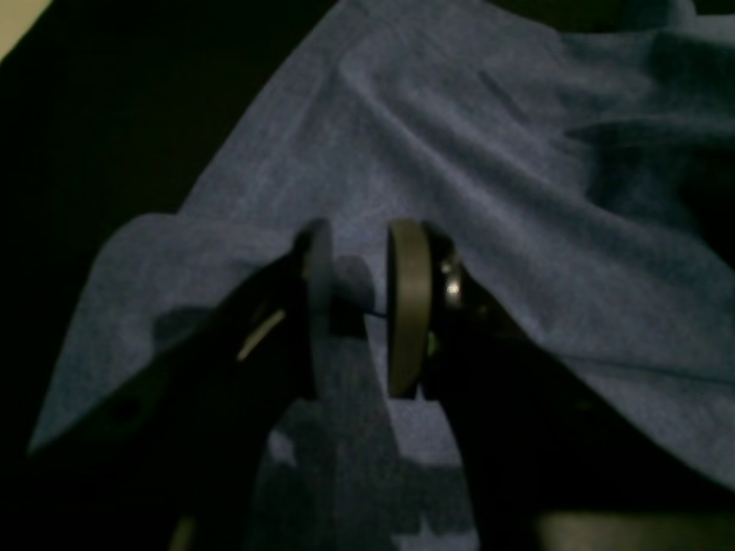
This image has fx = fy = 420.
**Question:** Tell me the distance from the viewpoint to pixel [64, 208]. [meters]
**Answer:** About 0.190 metres.

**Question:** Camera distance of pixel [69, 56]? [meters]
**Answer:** About 0.234 metres.

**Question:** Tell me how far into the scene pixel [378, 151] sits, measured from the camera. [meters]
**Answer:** Estimated at 0.212 metres.

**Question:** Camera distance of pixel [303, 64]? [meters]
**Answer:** Looks like 0.236 metres.

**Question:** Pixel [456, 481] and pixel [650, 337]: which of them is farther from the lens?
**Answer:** Pixel [650, 337] lies farther out.

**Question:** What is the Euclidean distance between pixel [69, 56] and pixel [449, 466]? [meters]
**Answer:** Approximately 0.288 metres.

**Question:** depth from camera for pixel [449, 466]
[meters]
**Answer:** About 0.147 metres.

